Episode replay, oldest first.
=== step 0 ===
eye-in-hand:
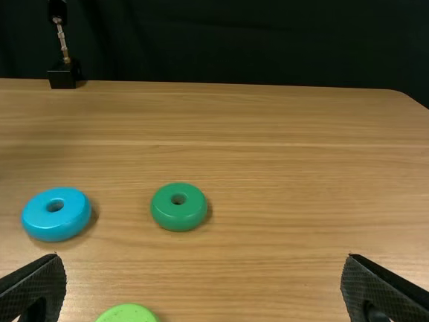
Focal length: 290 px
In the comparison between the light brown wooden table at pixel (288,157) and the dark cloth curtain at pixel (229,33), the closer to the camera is the light brown wooden table.
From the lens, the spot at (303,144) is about 43.6 centimeters away.
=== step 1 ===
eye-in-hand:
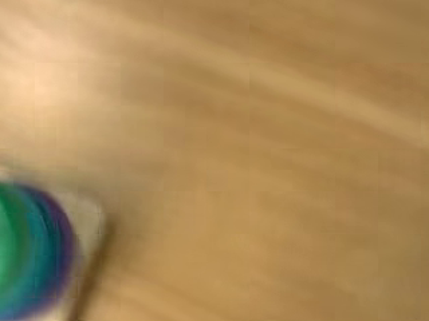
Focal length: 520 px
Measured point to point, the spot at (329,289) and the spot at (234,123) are 11.2 centimeters apart.
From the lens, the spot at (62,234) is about 24.5 centimeters away.
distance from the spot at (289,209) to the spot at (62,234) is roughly 13.4 centimeters
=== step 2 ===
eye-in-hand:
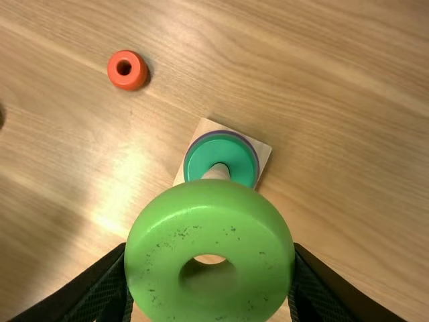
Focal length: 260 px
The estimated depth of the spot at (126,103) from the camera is 30.4 centimeters.
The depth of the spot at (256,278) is 8.1 centimeters.
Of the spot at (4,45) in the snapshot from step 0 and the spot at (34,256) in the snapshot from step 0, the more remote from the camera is the spot at (4,45) in the snapshot from step 0.
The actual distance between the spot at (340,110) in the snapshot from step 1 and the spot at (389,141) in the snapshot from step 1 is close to 3.5 centimeters.
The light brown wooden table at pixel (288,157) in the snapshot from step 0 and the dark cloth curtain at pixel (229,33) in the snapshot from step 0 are 37.2 centimeters apart.
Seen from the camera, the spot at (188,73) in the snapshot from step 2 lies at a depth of 29.8 centimeters.
